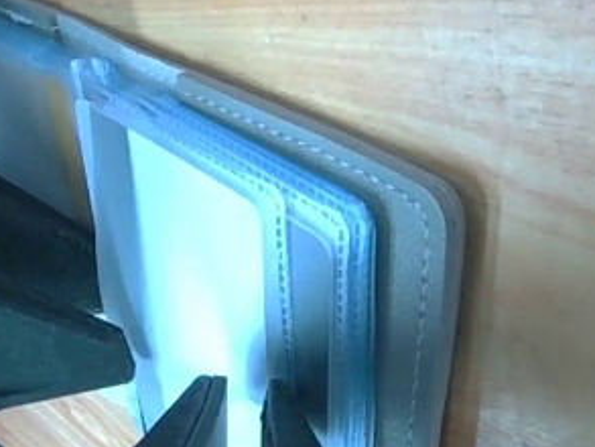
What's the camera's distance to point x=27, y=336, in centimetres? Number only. 16.3
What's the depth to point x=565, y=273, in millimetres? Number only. 106
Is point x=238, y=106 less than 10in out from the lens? yep
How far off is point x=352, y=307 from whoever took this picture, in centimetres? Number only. 13.2
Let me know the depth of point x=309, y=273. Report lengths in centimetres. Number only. 13.4
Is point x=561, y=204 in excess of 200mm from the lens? nope
